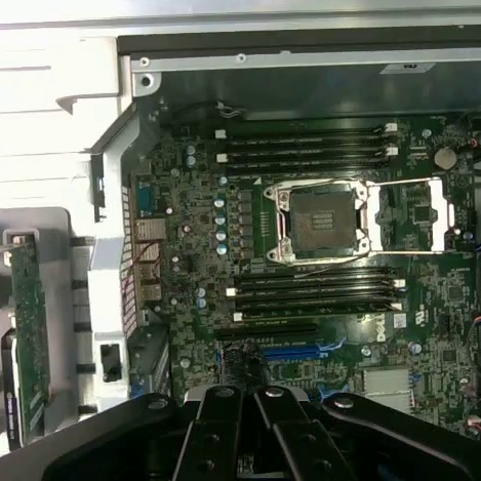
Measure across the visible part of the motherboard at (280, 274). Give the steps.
Actual span ≈ 30.5 cm
Endpoints: (133, 274), (473, 274)
Span in the image = 473 - 133 = 340 px
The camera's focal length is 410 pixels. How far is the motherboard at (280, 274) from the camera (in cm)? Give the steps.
Distance from the camera = focal length × actual span / span in the image = 410 × 30.5 / 340 = 36.8 cm
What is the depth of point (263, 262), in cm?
36.0
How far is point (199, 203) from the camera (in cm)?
35.7
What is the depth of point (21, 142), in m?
0.370
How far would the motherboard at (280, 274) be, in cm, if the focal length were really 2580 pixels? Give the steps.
Distance from the camera = focal length × actual span / span in the image = 2580 × 30.5 / 340 = 231.4 cm
